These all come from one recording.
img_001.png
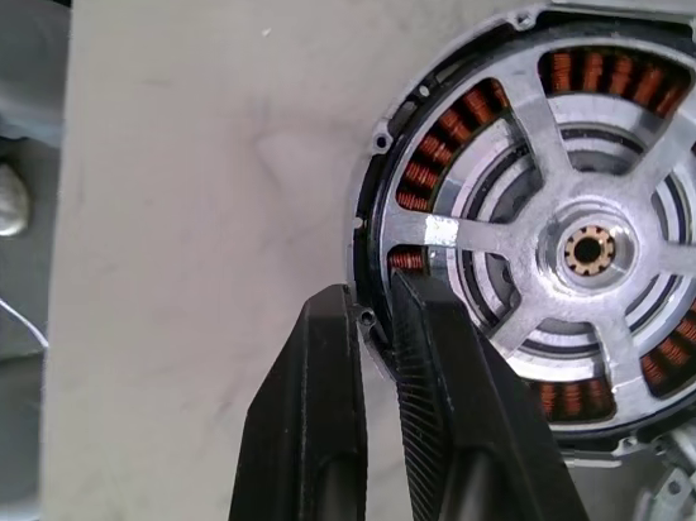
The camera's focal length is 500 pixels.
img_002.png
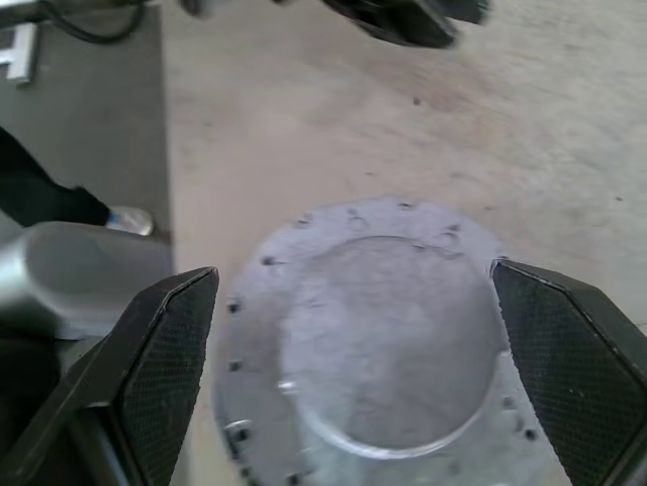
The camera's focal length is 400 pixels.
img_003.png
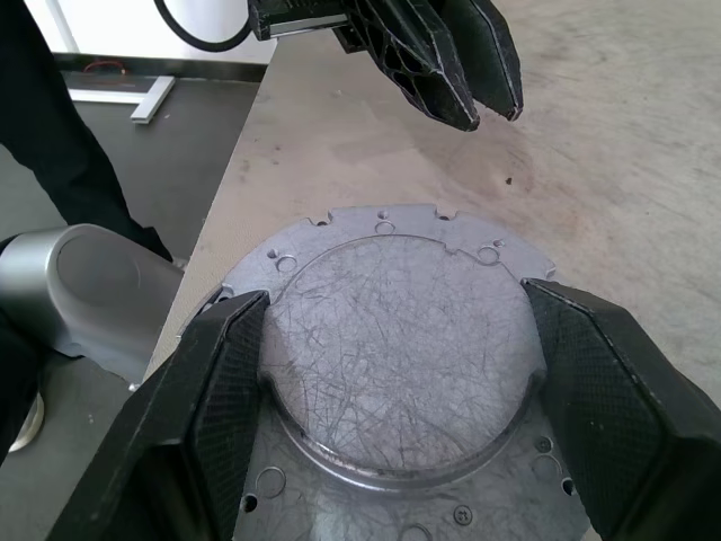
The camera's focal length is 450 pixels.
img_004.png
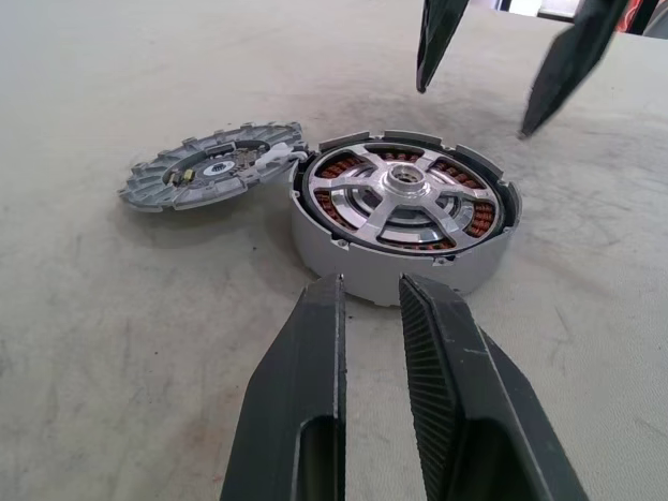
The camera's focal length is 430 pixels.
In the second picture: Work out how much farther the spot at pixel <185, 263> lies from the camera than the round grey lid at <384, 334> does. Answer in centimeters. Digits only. 6.6
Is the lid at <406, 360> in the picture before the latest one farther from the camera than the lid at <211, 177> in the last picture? No
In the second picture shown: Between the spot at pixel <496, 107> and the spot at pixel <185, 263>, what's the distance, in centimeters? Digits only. 15.4
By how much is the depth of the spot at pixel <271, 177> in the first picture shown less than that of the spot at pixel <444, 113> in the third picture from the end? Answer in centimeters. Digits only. 3.4
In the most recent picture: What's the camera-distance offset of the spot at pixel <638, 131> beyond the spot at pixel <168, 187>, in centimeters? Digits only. 11.2
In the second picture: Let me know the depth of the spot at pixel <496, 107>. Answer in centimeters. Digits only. 18.3
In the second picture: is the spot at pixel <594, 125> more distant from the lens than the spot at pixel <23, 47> No
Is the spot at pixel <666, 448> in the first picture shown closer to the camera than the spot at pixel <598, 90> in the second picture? Yes
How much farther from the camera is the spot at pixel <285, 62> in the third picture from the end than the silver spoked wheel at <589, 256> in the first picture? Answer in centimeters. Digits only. 9.7
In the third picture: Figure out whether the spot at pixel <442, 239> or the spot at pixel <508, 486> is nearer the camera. spot at pixel <508, 486>
